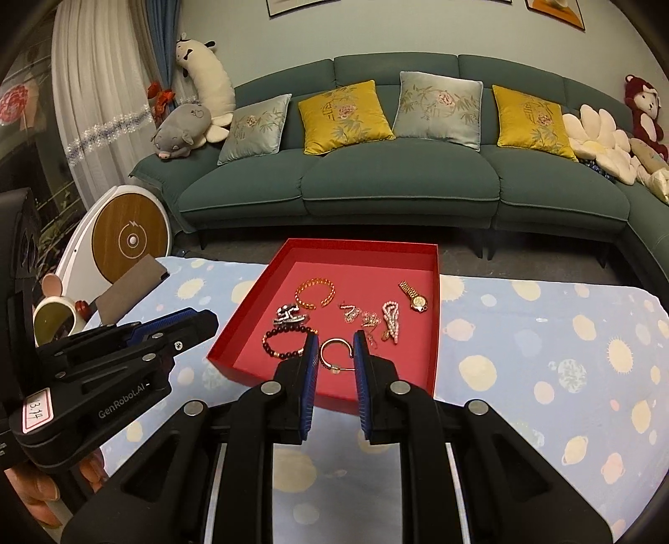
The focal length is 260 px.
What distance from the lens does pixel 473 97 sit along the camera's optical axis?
852 millimetres

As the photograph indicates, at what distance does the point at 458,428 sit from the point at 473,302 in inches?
11.64

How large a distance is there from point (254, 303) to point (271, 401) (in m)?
0.282

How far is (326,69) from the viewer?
1142 mm

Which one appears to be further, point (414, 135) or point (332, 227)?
point (332, 227)

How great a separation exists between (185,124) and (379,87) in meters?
1.041

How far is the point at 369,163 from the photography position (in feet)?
2.824

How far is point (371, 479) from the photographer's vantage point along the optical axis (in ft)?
0.573

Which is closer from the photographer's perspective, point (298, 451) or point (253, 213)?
point (298, 451)

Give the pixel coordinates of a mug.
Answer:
(54, 321)

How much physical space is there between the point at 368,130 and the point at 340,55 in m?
0.660

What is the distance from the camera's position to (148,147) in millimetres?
1141

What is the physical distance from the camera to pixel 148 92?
1.020 m

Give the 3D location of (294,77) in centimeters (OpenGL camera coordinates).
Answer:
(-24.0, 114.7, -119.6)

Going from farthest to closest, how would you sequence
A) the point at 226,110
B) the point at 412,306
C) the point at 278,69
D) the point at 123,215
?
1. the point at 226,110
2. the point at 278,69
3. the point at 123,215
4. the point at 412,306

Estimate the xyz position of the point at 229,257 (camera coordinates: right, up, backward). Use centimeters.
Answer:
(-54.1, 7.3, -124.6)

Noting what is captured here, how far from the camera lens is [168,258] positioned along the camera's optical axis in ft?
1.825

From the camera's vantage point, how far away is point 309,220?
3.303 ft
